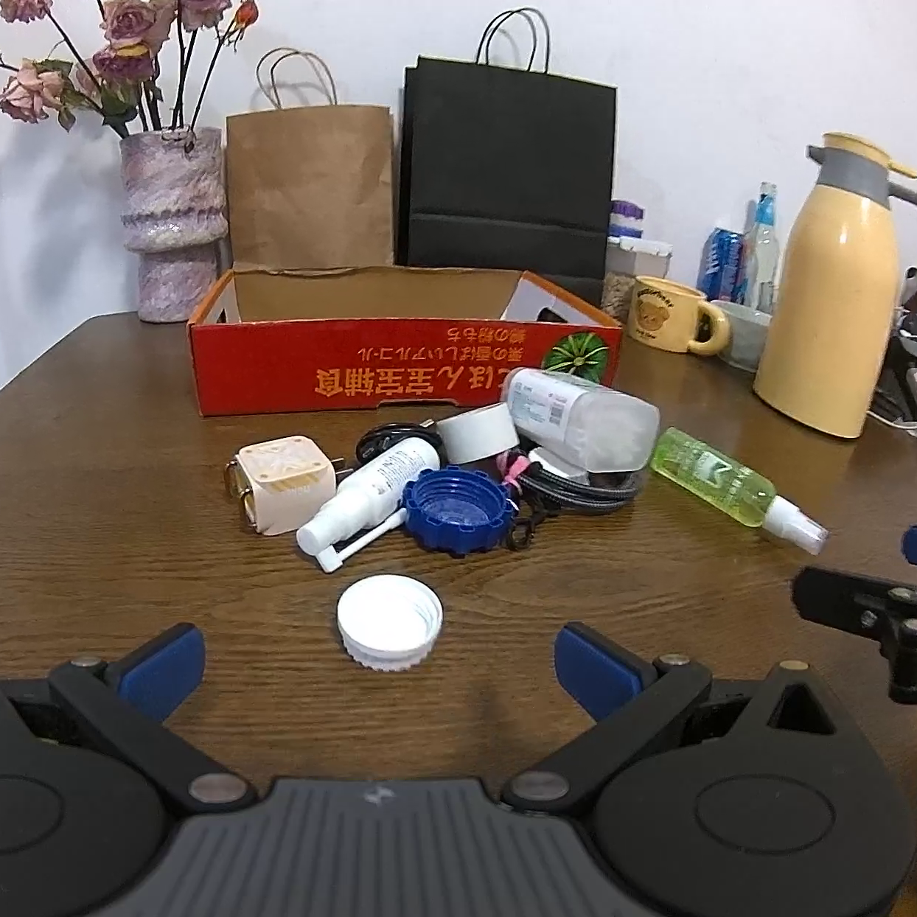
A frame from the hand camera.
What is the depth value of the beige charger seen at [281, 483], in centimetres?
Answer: That's 26.1 centimetres.
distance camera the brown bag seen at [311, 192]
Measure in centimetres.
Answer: Maybe 59.3 centimetres.
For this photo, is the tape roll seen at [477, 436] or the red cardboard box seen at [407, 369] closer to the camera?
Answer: Should be the tape roll.
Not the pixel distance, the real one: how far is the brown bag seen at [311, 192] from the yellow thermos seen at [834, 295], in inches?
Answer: I get 23.3 inches.
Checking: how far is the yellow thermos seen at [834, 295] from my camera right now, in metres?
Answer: Looks like 0.363 metres.
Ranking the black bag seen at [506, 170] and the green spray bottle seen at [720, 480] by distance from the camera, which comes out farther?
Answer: the black bag
